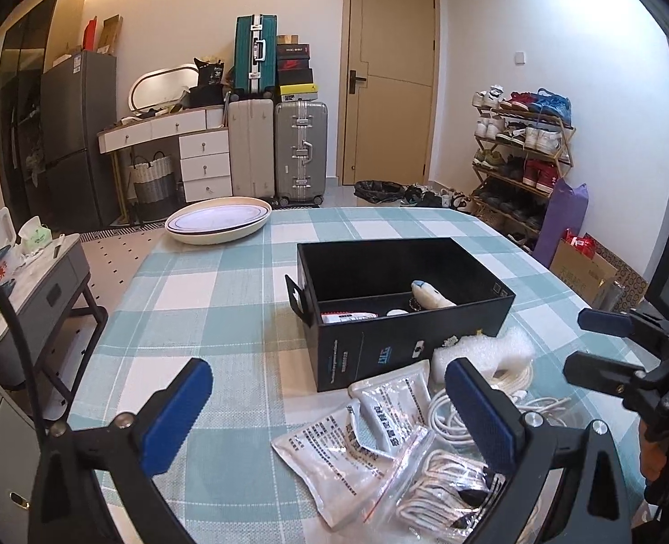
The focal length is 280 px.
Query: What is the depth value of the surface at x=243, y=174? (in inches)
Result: About 68.1 in
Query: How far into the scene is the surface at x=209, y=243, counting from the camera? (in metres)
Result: About 0.398 m
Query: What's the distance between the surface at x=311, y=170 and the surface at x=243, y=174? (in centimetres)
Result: About 46.4 cm
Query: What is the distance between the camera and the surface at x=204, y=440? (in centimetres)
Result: About 15.8 cm
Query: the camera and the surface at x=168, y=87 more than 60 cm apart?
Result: Yes
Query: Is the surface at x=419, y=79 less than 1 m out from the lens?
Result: No
